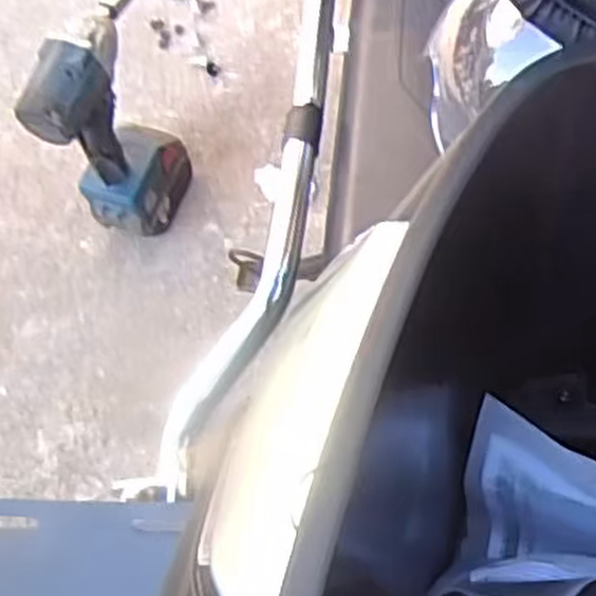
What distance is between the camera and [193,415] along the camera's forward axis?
20.80 inches

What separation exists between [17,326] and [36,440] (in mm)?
140

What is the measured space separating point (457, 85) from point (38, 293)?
59.8 centimetres

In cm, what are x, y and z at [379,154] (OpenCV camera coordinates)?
(6.2, -10.2, 61.0)

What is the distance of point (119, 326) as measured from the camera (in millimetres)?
972

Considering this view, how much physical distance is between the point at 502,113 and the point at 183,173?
763mm

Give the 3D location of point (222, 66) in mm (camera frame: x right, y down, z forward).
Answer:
(-85, -281, 1091)

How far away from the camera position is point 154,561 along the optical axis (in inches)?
17.18

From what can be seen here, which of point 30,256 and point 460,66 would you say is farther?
point 30,256

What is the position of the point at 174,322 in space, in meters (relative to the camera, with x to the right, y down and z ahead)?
(-0.131, 0.032, 0.954)

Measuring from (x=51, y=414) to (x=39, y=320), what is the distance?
0.376 ft

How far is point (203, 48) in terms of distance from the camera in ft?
3.647

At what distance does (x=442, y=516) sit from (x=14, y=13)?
962 millimetres

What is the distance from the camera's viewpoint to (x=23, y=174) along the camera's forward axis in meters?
1.072

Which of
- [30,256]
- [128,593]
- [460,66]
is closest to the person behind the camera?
[128,593]

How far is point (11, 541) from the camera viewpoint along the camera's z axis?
470 mm

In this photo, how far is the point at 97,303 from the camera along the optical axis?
99.0 centimetres

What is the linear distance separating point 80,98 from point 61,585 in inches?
20.63

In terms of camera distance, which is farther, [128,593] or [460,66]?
[460,66]

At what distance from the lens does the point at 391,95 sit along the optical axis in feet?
2.074

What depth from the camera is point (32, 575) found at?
1.491 ft

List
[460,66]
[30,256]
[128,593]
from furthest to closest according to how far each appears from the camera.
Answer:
[30,256] → [460,66] → [128,593]

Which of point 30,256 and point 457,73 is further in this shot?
point 30,256
